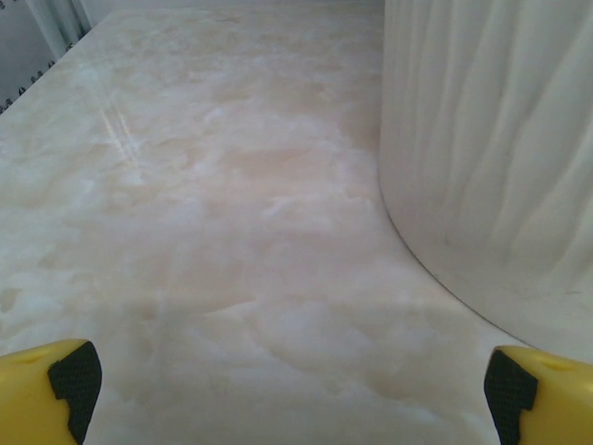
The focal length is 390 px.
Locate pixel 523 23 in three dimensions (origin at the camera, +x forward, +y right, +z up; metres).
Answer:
(0.087, 0.051, 0.045)

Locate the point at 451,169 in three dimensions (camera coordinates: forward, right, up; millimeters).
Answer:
(131, 52, 18)

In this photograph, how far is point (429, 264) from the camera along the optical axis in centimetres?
17.0

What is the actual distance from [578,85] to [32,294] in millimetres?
218

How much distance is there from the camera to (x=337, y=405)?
0.14 meters

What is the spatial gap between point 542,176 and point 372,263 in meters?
0.09

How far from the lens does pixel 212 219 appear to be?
206 mm

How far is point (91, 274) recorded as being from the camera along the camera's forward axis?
0.608 feet

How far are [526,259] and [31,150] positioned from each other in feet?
0.96

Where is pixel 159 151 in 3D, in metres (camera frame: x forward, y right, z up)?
(0.249, -0.088, 0.046)

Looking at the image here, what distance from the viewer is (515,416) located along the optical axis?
3.32 inches

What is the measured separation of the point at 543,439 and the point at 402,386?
0.07m

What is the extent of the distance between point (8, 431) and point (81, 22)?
0.49m

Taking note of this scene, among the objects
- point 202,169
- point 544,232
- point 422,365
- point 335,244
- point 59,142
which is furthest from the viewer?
point 59,142

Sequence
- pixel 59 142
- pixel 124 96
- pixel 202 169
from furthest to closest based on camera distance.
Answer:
pixel 124 96 > pixel 59 142 > pixel 202 169

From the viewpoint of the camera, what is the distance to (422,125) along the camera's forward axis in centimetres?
13.7

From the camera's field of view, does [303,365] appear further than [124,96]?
No

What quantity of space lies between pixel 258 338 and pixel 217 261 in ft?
0.15

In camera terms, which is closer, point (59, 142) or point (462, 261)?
point (462, 261)

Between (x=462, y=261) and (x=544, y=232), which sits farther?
(x=462, y=261)

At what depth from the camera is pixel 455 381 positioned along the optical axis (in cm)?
14.3

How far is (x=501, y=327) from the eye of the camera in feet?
0.51

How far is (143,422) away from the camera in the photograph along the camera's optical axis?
13.9 centimetres
